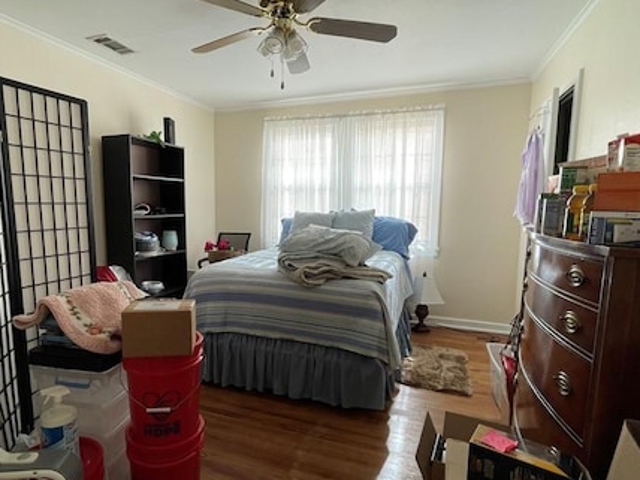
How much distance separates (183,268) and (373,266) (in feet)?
6.83

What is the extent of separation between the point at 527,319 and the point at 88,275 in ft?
7.92

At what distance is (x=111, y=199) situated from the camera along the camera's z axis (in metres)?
2.97

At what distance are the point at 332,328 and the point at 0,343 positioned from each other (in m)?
1.70

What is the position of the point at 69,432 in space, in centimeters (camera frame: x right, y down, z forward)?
(-83, 64, 115)

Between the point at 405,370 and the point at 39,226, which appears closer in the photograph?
the point at 39,226

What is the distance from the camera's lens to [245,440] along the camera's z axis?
1986mm

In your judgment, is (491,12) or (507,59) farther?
(507,59)

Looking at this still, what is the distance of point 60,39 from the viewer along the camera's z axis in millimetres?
2508

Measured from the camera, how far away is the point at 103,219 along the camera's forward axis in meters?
2.98

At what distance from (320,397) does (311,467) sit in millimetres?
559

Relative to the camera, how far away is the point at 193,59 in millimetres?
3005

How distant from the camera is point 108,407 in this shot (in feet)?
4.66

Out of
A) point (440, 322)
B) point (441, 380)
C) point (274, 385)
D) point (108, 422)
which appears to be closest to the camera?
point (108, 422)

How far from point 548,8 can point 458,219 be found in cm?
196

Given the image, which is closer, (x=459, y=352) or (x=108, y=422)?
(x=108, y=422)

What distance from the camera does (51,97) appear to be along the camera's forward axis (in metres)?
1.99

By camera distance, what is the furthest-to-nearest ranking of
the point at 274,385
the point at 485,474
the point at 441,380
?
the point at 441,380
the point at 274,385
the point at 485,474

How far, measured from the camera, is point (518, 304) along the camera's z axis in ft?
12.5

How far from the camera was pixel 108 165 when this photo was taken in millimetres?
2945

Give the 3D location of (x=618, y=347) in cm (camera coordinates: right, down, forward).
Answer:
(80, 30, 118)

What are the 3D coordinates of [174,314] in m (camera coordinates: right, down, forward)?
(-0.52, 0.27, 1.29)

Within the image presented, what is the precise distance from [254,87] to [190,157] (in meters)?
1.07
